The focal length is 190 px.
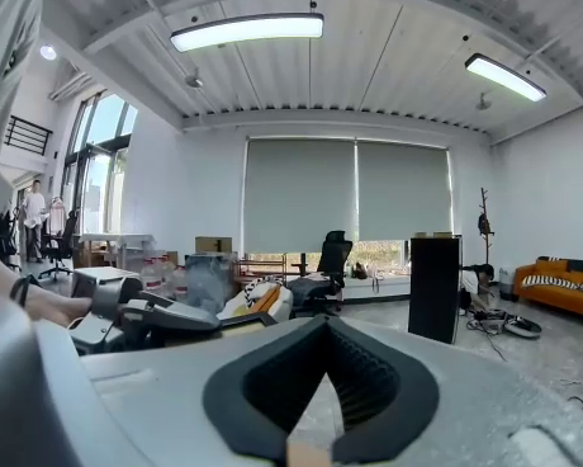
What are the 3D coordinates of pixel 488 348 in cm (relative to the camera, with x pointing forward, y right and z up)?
(98.4, 163.8, -105.0)

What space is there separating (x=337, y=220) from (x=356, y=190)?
1.703 ft

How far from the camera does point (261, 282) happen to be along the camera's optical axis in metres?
2.140

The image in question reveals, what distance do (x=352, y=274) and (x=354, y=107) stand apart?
2383mm

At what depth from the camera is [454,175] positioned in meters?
2.335

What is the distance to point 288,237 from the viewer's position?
2.764 metres

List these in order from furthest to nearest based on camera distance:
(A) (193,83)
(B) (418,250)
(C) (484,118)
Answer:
1. (C) (484,118)
2. (A) (193,83)
3. (B) (418,250)

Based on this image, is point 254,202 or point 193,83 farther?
point 254,202

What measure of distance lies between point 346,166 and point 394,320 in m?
2.181

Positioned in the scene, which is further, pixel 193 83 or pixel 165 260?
pixel 165 260

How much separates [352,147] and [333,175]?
544mm

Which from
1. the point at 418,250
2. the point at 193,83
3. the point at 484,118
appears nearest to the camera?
the point at 418,250

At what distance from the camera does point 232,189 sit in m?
2.761

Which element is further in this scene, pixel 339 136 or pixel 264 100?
pixel 339 136

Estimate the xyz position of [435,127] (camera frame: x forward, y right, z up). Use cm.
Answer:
(218.6, 216.7, 165.8)

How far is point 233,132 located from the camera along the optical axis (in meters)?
2.737

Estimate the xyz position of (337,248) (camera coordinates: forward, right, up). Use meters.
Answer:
(2.365, 0.580, -0.188)

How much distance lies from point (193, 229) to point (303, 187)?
175.6 cm

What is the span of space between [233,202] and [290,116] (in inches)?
57.91

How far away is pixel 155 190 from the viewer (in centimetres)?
286.8

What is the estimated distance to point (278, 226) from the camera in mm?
2772

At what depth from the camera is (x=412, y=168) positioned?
251.1 centimetres

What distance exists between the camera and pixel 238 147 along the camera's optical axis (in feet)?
8.985
